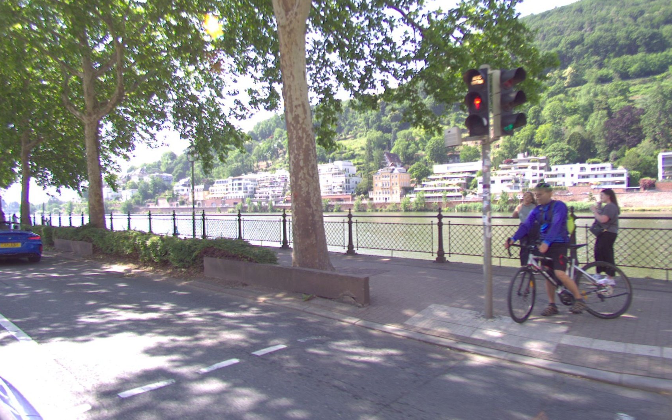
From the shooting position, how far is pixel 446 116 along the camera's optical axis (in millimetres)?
11872

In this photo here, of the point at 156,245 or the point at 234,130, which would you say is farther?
the point at 234,130

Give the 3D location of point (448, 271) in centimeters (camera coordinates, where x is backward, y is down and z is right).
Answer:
(-868, 131, 245)

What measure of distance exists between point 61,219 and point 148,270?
24338 mm

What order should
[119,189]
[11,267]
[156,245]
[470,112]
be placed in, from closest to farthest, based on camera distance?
1. [470,112]
2. [156,245]
3. [11,267]
4. [119,189]

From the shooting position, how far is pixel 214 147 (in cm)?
1735

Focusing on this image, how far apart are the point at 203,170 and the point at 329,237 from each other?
12.4 m

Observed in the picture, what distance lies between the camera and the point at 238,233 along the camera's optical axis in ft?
47.8

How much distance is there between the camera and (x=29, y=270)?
35.1 feet

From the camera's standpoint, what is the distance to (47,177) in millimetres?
37508

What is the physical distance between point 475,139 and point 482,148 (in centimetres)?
19

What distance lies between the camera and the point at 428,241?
9.78 m

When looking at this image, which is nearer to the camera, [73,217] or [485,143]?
[485,143]

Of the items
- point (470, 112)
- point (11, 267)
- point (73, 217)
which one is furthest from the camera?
point (73, 217)

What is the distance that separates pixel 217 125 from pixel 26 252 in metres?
11.0

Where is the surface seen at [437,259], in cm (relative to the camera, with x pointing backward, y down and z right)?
(-948, 116, 242)

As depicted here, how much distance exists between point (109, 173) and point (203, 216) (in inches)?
942

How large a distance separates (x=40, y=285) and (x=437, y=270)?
28.0ft

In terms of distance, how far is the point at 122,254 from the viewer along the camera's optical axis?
11725 mm

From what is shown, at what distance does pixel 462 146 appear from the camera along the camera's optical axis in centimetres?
521

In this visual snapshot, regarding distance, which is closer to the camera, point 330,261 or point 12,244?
point 330,261

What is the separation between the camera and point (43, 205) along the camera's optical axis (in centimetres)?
3039

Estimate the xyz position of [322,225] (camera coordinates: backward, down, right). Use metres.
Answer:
(-8.13, 0.31, -0.27)
